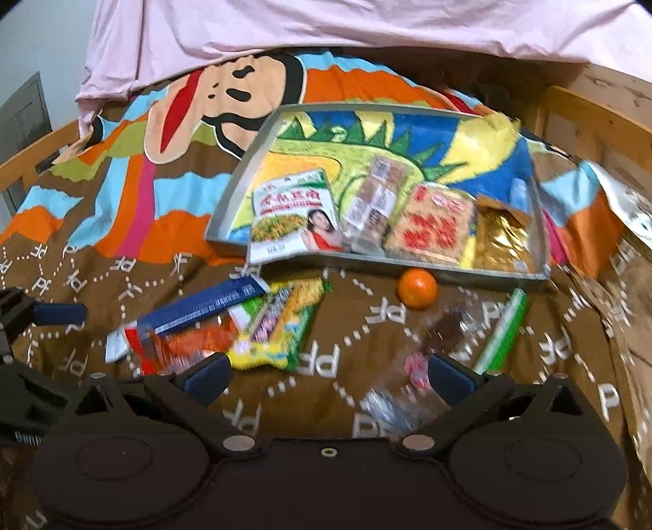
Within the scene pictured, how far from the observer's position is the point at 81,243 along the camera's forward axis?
327mm

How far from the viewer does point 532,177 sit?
0.926 feet

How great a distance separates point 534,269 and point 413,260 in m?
0.12

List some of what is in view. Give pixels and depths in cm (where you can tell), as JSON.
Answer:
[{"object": "green stick", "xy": [502, 334], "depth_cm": 20.3}, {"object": "dark snack", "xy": [424, 350]}, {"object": "metal tray", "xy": [228, 195], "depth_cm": 35.7}, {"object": "blue pack", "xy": [202, 307], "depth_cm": 26.9}, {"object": "red strip", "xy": [182, 347], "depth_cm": 22.5}, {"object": "wooden bed rail", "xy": [604, 117]}]

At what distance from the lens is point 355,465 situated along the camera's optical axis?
0.05 meters

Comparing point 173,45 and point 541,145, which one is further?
point 173,45

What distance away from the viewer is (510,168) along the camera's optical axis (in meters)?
0.32

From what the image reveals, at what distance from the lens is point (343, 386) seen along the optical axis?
198mm

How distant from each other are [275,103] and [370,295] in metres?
0.37

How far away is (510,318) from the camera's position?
0.699ft

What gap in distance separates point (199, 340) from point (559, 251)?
1.185 ft

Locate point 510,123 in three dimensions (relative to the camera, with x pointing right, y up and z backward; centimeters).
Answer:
(24.9, 19.6, -33.0)

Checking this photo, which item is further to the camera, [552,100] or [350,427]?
[552,100]

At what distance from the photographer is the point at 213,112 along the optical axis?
0.45 metres

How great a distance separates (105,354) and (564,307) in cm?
40.6

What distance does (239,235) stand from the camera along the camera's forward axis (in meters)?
0.35

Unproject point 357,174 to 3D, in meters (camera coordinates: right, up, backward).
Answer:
(0.039, 0.114, -0.370)

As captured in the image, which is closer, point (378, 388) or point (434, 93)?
point (378, 388)
